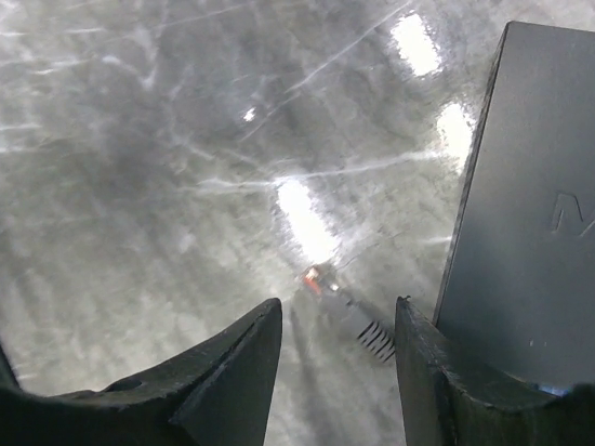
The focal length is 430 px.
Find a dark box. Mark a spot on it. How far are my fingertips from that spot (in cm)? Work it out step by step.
Where the fingertips would meet: at (335, 310), depth ≈ 14.9 cm
Dark box: at (565, 287), depth ≈ 12.1 cm
Forward = object depth − fingertip depth = 12.1 − 14.9 = -2.8 cm
Right of the fingertips ≈ 6.6 cm
Down from the fingertips ≈ -1.0 cm
Total distance = √(forward² + right² + down²) = √((-2.8)² + 6.6² + (-1.0)²) = 7.2 cm
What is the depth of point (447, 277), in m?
0.127
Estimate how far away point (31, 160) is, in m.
0.178
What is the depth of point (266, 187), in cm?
16.0
